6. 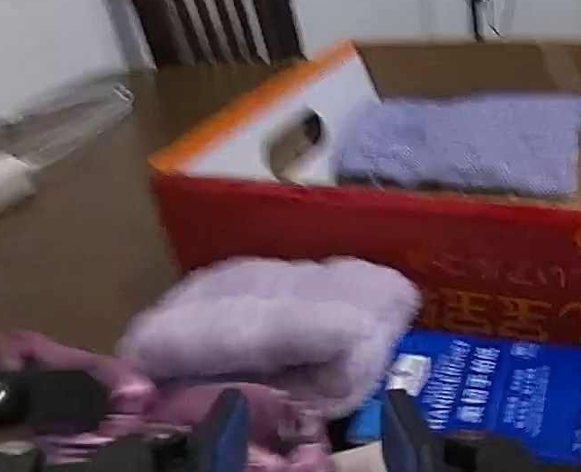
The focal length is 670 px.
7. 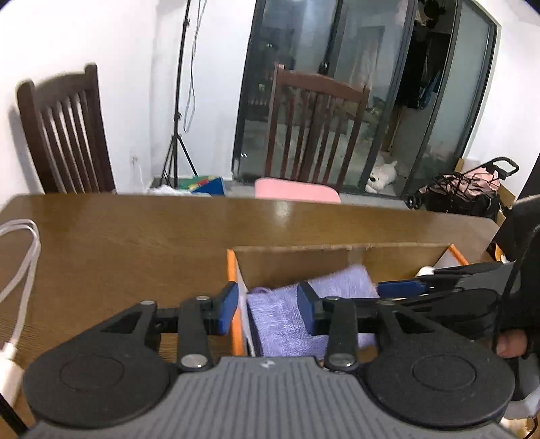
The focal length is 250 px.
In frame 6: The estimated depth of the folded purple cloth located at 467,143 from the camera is 37.4 cm.
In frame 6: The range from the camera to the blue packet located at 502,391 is 19.6 cm.
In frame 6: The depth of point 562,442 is 17.5 cm.
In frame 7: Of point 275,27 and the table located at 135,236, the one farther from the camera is point 275,27.
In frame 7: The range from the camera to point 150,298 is 25.1 cm.
